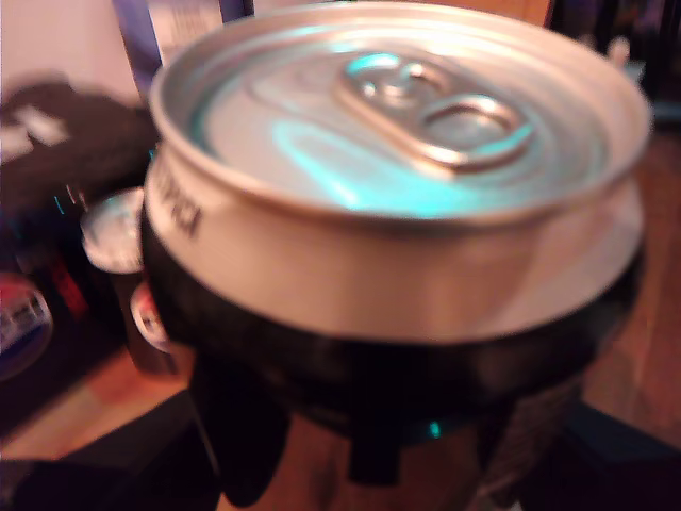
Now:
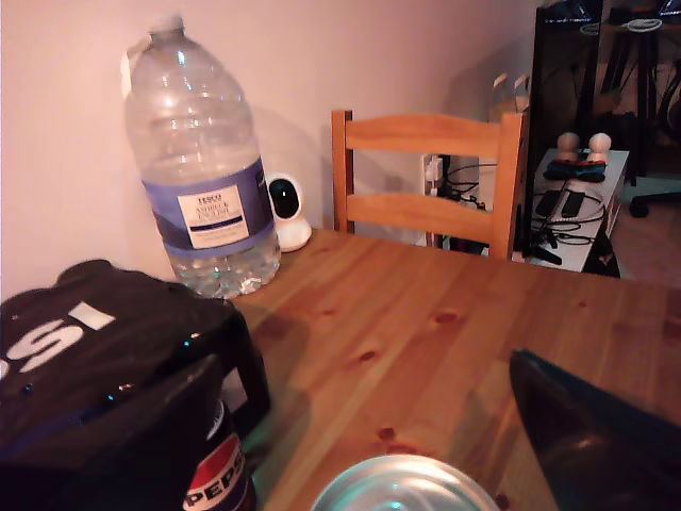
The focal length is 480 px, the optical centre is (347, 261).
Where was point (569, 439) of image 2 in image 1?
on the gripper
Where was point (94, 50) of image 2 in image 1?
out of view
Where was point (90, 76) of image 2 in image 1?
out of view
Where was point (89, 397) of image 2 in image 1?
[33, 202]
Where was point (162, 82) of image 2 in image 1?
out of view
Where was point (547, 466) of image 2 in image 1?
on the gripper
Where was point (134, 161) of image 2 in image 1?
out of view
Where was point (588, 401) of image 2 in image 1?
on the gripper
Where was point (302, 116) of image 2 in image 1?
out of view
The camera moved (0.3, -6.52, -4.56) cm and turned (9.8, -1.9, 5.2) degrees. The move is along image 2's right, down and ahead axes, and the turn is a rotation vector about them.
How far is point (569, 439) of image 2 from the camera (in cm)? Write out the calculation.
Same point in image 1: it moves with the camera, so can't triangulate
Estimated depth ≈ 9.0 cm
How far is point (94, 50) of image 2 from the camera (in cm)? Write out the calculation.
Same point in image 1: out of view, so can't triangulate
Estimated depth ≈ 54.9 cm
